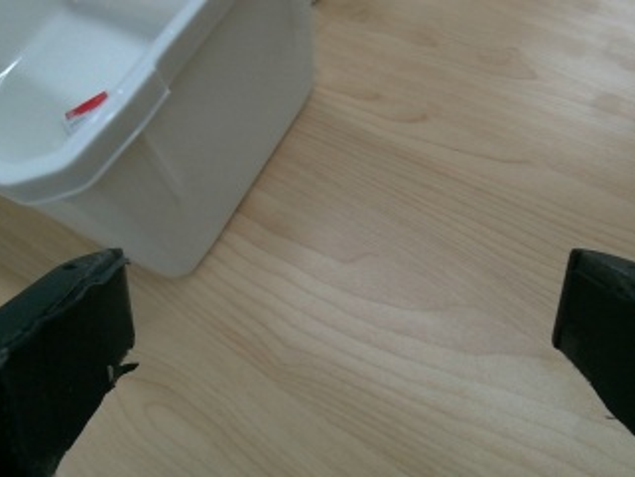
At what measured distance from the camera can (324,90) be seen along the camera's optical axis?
282 millimetres

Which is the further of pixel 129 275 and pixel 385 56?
pixel 385 56

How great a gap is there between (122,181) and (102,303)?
7.8 cm

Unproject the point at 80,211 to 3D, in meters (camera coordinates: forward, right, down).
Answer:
(0.140, -0.078, -0.009)

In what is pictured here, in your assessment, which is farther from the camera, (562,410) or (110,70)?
(110,70)

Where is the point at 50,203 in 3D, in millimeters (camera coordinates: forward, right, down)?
(130, -82, -11)

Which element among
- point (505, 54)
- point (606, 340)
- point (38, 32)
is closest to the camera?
point (606, 340)

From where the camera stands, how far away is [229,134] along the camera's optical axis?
7.82 inches

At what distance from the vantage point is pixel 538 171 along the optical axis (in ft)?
0.82

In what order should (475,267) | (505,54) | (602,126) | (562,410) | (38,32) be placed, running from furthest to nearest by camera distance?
1. (38,32)
2. (505,54)
3. (602,126)
4. (475,267)
5. (562,410)

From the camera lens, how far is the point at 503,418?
0.20 m

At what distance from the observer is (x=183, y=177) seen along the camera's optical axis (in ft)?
0.59

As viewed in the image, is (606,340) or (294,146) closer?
(606,340)

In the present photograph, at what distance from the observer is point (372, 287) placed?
22.9 cm

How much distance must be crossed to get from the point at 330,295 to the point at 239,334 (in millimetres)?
52

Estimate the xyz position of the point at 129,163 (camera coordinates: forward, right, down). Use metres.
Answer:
(0.143, -0.063, -0.025)

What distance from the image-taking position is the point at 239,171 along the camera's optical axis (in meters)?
0.23

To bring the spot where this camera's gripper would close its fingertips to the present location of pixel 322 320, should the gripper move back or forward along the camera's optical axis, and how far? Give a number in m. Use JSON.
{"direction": "forward", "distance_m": 0.111}

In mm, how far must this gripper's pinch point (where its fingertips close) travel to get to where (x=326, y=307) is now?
117

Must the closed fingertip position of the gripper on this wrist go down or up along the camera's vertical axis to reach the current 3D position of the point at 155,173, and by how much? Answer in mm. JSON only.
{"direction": "up", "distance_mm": 31}

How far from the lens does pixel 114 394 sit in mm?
215

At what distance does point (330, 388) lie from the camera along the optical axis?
210 millimetres

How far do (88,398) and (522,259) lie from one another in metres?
0.22

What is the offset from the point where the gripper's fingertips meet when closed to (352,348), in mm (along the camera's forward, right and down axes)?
(104, 11, 49)

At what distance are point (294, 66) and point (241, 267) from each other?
0.368 ft

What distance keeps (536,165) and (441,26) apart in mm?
121
